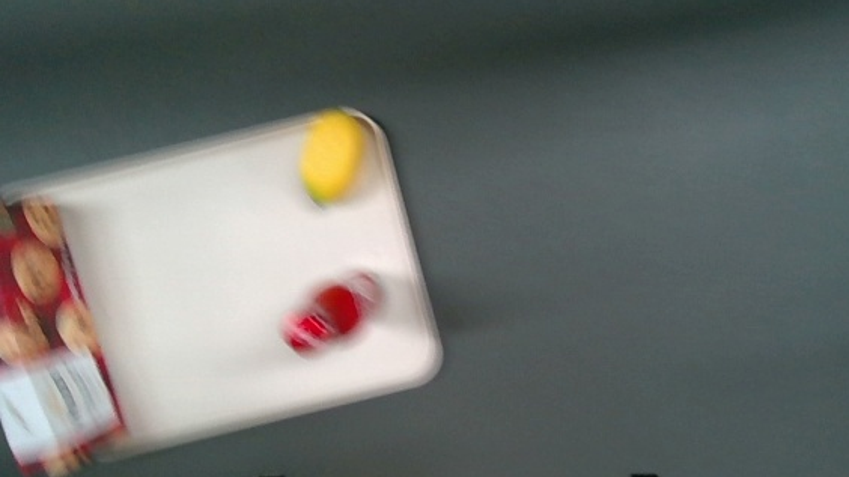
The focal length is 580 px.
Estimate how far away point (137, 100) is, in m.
0.541
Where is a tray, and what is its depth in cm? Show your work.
Pixel: (197, 303)
Edges: (94, 315), (412, 239)
Span in the image = sqrt((412 - 94)**2 + (315 - 239)**2) = 327 px
Actual span ~ 32.2 cm
Distance from the camera = focal length * actual span / span in the image = 580 * 32.2 / 327 = 57.1 cm
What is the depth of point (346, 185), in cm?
53.1
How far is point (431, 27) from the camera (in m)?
0.543
